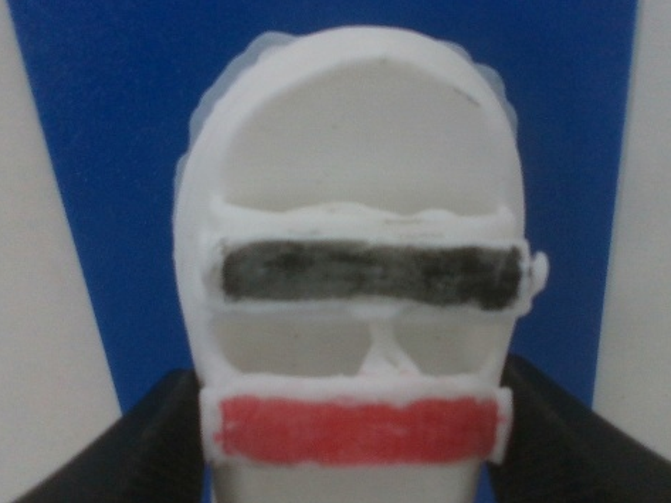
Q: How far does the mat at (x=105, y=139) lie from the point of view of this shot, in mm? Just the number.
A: 120
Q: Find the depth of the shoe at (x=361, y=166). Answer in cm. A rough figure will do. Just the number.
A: 9
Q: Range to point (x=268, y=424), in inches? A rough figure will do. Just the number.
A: 3
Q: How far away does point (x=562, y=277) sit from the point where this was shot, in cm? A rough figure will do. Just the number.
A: 14
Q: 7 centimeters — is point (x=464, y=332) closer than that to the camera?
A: No.
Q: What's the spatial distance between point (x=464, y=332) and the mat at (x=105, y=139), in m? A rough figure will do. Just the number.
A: 0.07
